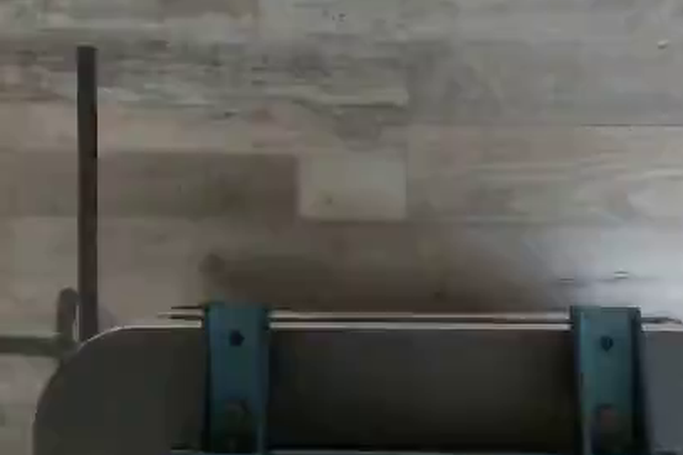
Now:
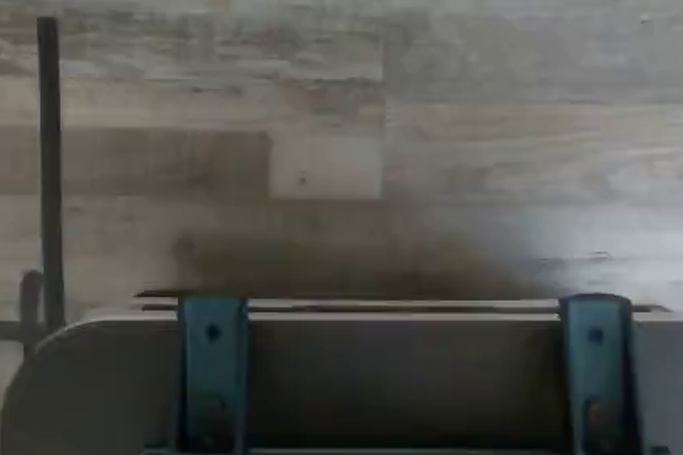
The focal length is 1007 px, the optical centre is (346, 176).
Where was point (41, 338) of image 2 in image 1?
[74, 348]
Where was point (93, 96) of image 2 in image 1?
[128, 121]
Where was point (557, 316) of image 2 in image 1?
[569, 326]
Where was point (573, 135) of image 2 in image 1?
[593, 157]
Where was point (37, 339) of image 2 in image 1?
[71, 351]
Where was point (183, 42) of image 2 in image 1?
[214, 69]
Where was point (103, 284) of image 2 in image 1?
[136, 302]
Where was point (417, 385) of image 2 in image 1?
[432, 391]
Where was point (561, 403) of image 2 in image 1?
[573, 410]
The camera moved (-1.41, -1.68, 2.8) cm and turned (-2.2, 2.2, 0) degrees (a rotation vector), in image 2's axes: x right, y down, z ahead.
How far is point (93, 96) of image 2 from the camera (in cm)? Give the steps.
Same point in image 1: (128, 121)
Lens distortion: small
Without the rotation = (128, 121) rotated by (2.2, -2.2, 0) degrees = (86, 81)
Disparity in y = 81 - 96 = -15 px
Pixels from centre = 81 - 176 = -95 px
Depth = (focal length × move down - pixels from centre × move ahead) / disparity = (1007 × (-1.68) - (-95) × 2.8) / (-15) = (-1691.76 - (-266)) / (-15) = -1425.76 / (-15) = 95.1 cm
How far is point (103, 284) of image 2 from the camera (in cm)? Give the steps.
Same point in image 1: (136, 302)
Lens distortion: small
Without the rotation = (136, 302) rotated by (2.2, -2.2, 0) degrees = (96, 264)
Disparity in y = 264 - 284 = -20 px
Pixels from centre = 264 - 176 = 88 px
Depth = (focal length × move down - pixels from centre × move ahead) / disparity = (1007 × (-1.68) - 88 × 2.8) / (-20) = (-1691.76 - 246.4) / (-20) = -1938.16 / (-20) = 96.9 cm
